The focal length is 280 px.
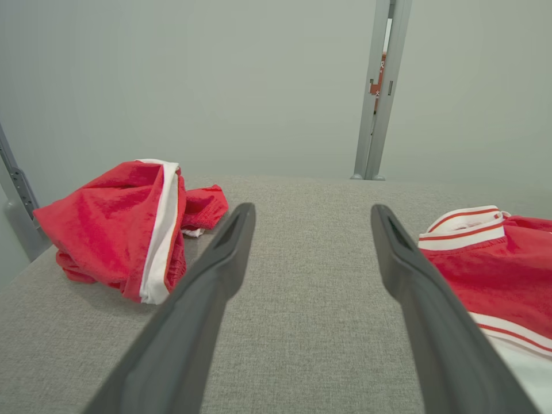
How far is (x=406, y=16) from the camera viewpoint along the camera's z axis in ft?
1.944

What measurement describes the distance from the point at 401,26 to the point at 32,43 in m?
0.879

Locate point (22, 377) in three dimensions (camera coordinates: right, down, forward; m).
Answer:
(-0.182, 0.122, 0.209)

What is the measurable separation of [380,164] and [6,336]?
782 millimetres

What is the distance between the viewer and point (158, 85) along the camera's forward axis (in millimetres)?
715

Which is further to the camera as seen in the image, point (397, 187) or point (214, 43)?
point (214, 43)

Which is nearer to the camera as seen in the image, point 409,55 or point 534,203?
point 534,203

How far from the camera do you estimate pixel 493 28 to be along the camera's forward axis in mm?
581

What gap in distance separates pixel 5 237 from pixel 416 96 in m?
1.000

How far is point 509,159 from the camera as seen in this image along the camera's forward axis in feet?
2.409

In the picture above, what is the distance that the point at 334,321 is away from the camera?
233mm

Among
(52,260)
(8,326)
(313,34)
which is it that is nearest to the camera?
(8,326)

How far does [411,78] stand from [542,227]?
0.525m

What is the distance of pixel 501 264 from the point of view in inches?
8.65

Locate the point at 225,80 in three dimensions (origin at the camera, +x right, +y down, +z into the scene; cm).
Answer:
(-12.5, -31.5, 69.7)

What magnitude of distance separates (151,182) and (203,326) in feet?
0.795

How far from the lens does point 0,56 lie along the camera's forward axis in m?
0.699

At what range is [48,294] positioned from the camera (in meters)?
0.278

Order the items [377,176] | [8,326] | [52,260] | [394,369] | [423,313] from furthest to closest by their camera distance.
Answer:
[377,176]
[52,260]
[8,326]
[394,369]
[423,313]

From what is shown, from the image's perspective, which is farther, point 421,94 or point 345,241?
point 421,94

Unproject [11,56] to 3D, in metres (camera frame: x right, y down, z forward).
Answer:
(-0.649, -0.369, 0.699)

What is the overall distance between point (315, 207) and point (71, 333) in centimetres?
28.1

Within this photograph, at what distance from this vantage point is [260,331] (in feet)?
0.754
